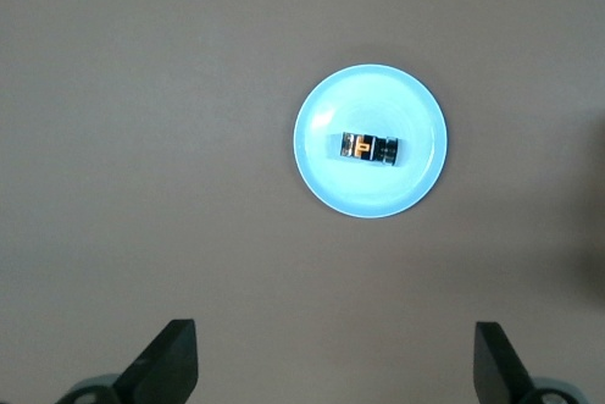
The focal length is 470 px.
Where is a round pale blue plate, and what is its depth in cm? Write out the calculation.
Position in the image: (367, 99)
Opposite edges: (294, 141), (447, 141)
Size in the image = 447 − 294 = 153 px
True size ≈ 18.6 cm
Distance from the camera = focal length × true size / size in the image = 470 × 18.6 / 153 = 57.1 cm
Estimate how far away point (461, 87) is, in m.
0.58
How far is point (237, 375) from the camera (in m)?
0.61
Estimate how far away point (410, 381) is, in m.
0.60
